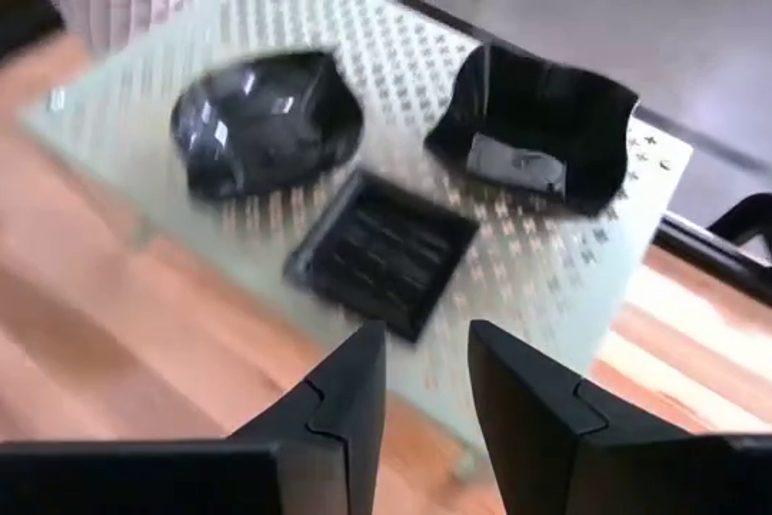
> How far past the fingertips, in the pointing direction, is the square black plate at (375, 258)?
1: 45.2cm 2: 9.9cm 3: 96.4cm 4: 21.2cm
2
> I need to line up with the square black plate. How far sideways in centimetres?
1.6cm left
